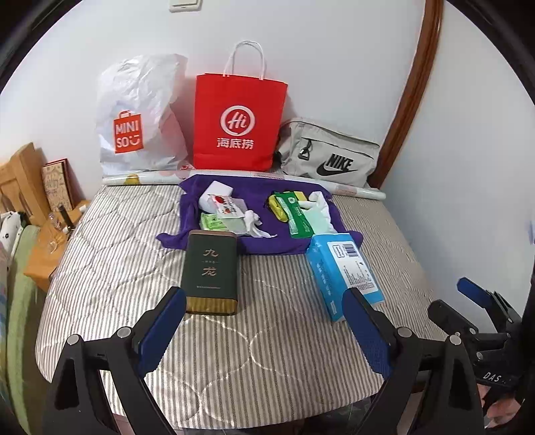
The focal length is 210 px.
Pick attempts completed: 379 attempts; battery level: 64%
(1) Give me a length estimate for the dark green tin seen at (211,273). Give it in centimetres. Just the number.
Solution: 13.1
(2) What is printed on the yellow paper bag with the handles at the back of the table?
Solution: That bag is red, with a white logo.
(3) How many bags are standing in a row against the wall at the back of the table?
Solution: There are three bags standing against the wall.
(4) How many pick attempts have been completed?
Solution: 379 attempts
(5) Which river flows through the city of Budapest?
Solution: The Danube flows through Budapest.
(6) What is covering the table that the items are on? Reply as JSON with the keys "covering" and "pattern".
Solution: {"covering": "cloth", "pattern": "wavy stripes"}
